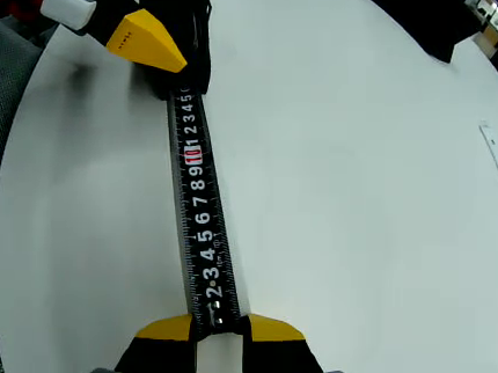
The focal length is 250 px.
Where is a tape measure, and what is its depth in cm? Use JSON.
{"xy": [206, 253], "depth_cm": 11.9}
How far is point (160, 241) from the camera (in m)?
0.14
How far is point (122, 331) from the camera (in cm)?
12.3
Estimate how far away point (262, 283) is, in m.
0.13
